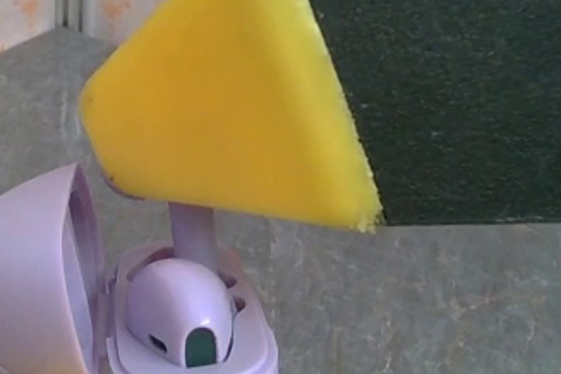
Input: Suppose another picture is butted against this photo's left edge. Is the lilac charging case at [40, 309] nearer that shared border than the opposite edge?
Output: yes
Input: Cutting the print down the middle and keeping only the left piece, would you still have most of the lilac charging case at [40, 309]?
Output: yes
